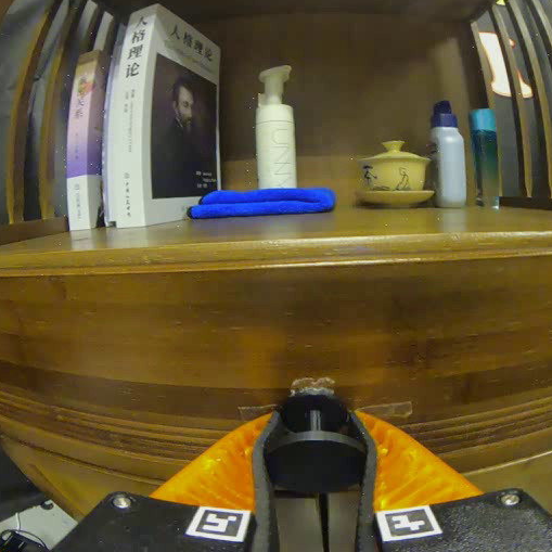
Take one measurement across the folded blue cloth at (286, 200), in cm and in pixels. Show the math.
Physical span: about 13.5 cm
Edge pixels: (196, 205), (336, 198)
Apparent span = sqrt((336 - 196)^2 + (205 - 198)^2) = 140 px
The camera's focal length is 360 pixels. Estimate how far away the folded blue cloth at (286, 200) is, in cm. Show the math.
Distance from the camera = focal length * physical span / apparent span = 360 * 13.5 / 140 = 34.7 cm
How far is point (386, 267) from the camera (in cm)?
13.0
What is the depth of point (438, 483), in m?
0.081
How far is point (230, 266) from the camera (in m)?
0.132
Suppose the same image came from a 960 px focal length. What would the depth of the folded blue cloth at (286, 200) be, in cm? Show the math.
Distance from the camera = focal length * physical span / apparent span = 960 * 13.5 / 140 = 92.6 cm
